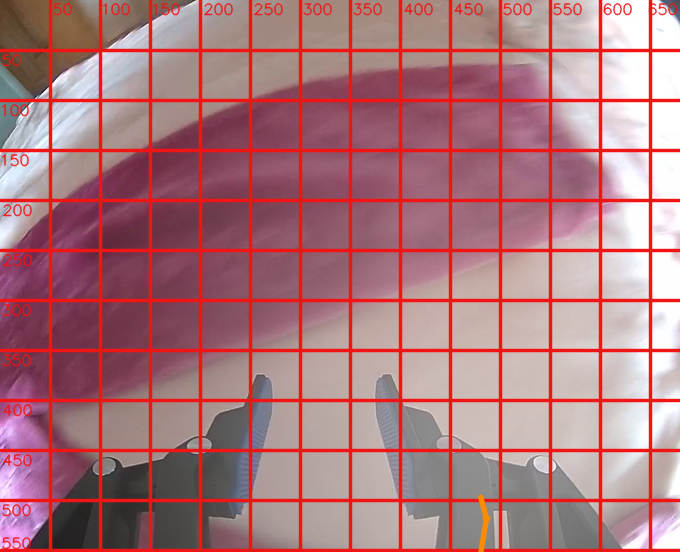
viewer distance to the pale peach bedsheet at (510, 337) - 166 millimetres
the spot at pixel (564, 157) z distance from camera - 199 millimetres
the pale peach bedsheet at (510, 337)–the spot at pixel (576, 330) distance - 50 millimetres
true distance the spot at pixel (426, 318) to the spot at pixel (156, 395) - 174 millimetres
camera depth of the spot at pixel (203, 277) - 185 millimetres
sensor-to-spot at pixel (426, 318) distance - 176 millimetres
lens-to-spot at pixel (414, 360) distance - 168 millimetres
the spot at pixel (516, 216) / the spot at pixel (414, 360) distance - 110 millimetres
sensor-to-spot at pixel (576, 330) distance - 161 millimetres
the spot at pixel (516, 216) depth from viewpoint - 181 millimetres
